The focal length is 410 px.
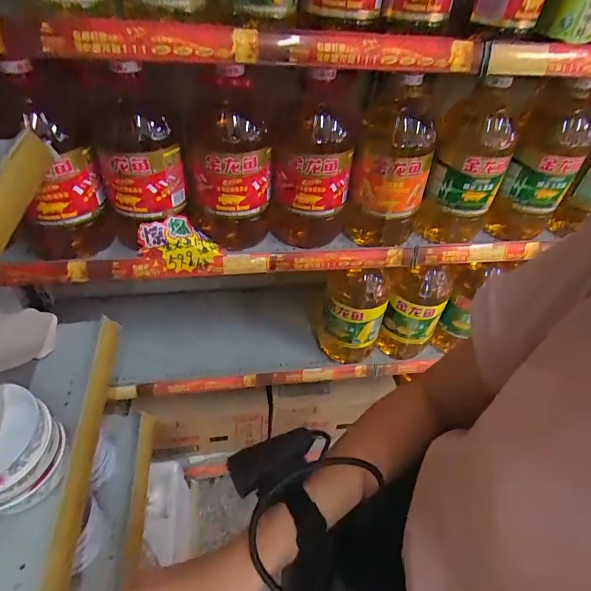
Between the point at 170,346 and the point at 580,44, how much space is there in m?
1.105

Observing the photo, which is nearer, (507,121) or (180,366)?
(507,121)

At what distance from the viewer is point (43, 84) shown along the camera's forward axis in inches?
25.40

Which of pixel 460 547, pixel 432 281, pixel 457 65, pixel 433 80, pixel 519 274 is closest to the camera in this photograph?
pixel 460 547

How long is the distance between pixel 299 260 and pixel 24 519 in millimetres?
582

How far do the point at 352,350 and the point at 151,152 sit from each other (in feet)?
2.494

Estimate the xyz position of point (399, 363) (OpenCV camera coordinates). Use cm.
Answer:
(30.2, 19.8, 118.3)

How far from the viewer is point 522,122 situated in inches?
28.89

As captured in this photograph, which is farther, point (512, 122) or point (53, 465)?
point (512, 122)

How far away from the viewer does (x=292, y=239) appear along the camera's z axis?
2.917ft

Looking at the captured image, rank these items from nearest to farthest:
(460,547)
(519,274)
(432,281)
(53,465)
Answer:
(460,547) < (519,274) < (53,465) < (432,281)

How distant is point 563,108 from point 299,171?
49.1cm

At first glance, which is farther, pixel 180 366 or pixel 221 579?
pixel 180 366

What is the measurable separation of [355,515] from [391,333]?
85.7 centimetres

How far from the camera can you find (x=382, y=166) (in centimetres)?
73.2

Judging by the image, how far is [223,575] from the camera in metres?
0.281

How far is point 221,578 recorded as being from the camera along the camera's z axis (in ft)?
0.918

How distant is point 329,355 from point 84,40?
92.4 centimetres

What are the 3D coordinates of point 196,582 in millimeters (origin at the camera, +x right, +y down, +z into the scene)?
(-67, 196, 277)

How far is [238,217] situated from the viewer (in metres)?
0.777

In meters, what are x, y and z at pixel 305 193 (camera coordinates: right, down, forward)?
(0.018, -0.190, 0.761)

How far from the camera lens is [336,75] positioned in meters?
0.664

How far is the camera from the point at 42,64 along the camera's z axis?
23.39 inches
